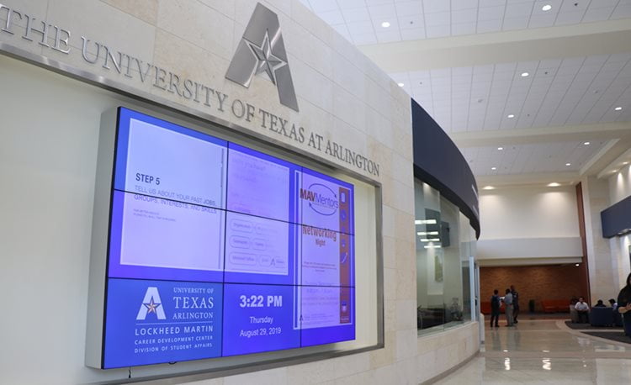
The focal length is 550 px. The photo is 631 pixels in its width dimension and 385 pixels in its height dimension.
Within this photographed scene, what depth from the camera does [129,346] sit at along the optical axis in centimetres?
336

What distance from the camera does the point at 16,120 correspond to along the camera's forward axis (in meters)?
3.02

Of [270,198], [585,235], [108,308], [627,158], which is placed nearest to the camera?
[108,308]

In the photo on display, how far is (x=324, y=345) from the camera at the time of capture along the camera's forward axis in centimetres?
541

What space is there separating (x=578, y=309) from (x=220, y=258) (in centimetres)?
2432

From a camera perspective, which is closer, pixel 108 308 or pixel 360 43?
pixel 108 308

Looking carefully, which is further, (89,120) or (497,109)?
(497,109)

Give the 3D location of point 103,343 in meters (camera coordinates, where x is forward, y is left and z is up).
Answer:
(3.21, 1.24, -0.88)

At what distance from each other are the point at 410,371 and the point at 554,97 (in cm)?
1189

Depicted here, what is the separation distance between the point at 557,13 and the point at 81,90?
1022 centimetres

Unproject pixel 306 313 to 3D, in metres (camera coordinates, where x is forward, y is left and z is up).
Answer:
(5.00, 0.08, -1.11)

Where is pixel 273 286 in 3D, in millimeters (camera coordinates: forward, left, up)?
(4605, 356, -786)

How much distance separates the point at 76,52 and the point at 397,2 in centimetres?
818

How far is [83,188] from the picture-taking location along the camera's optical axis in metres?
3.33

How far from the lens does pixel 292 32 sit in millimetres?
5180

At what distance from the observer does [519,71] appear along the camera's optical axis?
13.9 metres

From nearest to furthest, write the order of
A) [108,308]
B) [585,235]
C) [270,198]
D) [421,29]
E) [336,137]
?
[108,308] → [270,198] → [336,137] → [421,29] → [585,235]

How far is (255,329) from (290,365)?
58cm

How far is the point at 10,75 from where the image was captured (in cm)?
303

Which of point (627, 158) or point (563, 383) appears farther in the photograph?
point (627, 158)

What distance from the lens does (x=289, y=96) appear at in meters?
5.03

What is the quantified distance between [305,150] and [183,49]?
1.61m

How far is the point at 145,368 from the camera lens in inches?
141
